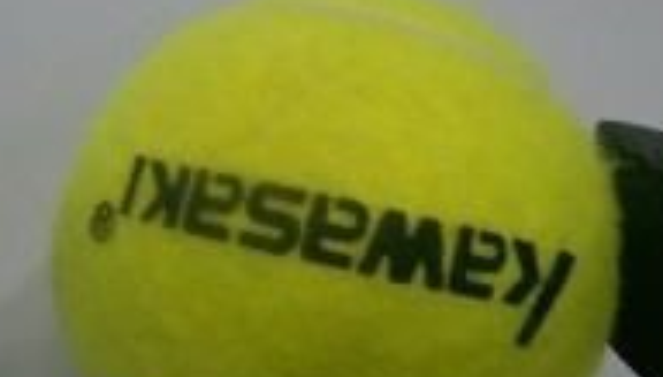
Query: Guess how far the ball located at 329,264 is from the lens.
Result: Approximately 2.5in.
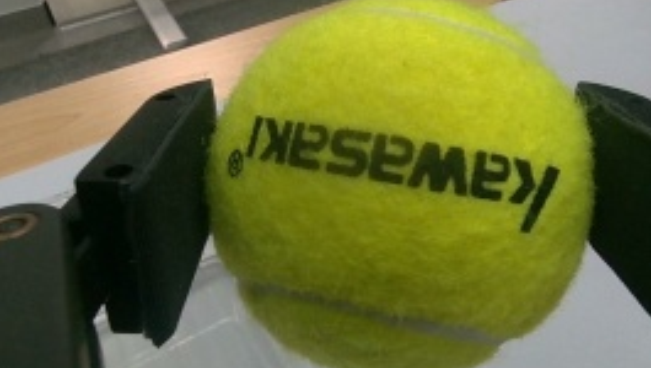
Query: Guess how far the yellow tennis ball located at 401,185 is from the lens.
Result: Approximately 3.2in.
